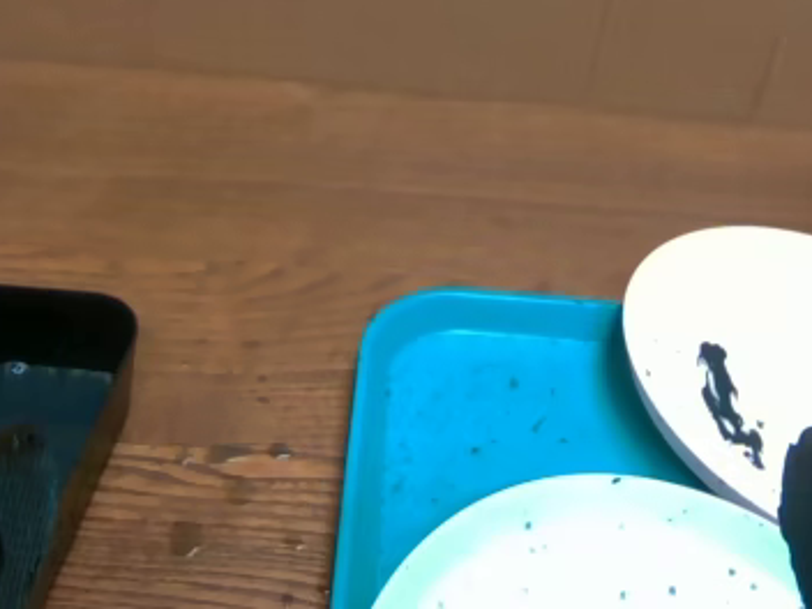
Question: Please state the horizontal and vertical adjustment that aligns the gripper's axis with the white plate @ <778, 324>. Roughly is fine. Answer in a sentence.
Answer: Move the gripper 18 centimetres right and 15 centimetres down.

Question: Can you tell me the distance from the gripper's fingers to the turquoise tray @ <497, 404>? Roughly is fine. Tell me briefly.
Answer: 24 centimetres in a straight line.

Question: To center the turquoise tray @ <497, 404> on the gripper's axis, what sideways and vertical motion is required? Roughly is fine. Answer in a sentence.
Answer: Go 3 centimetres right and 15 centimetres down.

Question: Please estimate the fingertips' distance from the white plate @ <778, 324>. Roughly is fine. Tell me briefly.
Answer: approx 33 centimetres

